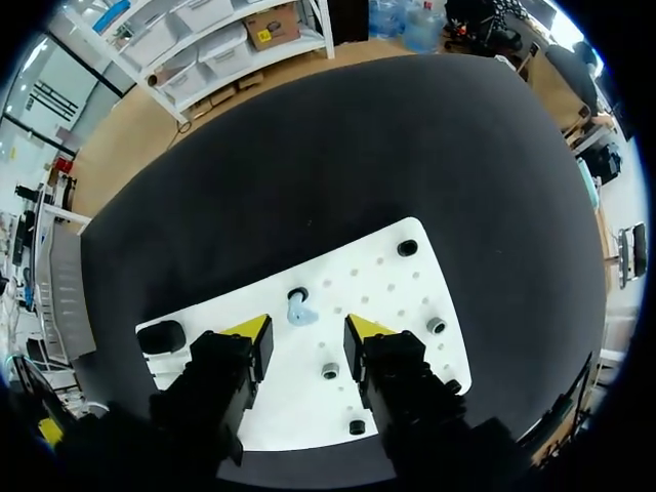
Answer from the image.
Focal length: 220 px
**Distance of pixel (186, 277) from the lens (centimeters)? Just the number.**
17.3

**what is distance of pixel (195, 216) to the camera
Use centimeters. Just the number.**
18.1

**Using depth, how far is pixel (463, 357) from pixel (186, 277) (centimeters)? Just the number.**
24.7

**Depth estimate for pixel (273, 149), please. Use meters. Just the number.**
0.180

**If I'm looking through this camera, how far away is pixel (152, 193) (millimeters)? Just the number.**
198

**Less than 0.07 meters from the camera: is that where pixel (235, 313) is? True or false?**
false

